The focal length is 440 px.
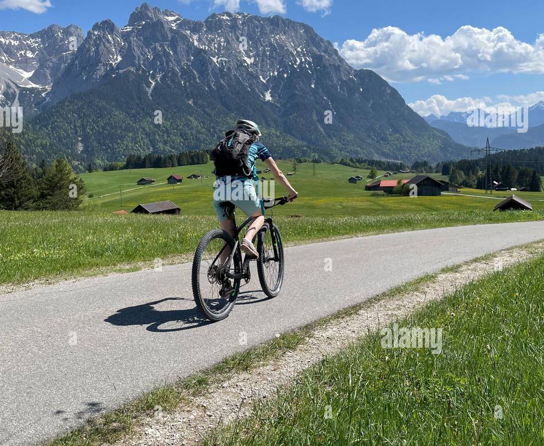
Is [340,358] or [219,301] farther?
[219,301]

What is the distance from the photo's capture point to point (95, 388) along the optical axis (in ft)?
13.7

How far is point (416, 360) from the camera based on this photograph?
15.9 ft

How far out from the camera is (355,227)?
22090 millimetres

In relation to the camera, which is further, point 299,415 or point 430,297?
point 430,297

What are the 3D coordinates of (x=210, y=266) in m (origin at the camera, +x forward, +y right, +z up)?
(6.80, -0.97, -0.69)

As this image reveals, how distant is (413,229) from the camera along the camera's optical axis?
77.9 feet

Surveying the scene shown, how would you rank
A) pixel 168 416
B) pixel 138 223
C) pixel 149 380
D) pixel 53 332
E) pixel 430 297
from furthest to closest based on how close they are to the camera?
pixel 138 223
pixel 430 297
pixel 53 332
pixel 149 380
pixel 168 416

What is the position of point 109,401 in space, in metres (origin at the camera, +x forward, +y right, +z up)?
(3.97, -1.51, -1.65)

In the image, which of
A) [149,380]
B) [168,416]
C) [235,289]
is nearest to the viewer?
[168,416]

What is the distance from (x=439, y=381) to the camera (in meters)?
4.23

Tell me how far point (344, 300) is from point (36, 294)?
18.4 ft

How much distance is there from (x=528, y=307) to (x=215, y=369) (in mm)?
5062

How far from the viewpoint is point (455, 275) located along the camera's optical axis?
35.5 feet

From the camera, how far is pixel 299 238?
18.2 metres

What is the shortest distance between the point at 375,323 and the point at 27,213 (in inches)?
1233

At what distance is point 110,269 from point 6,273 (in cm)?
218

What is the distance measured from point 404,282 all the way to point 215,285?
4.74 meters

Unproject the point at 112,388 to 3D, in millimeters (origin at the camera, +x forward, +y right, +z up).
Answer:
(4217, -1578, -1628)

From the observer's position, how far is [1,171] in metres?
46.8

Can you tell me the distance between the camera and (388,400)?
3.83 metres

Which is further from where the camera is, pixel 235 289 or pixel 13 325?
pixel 235 289

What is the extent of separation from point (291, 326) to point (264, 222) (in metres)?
2.01
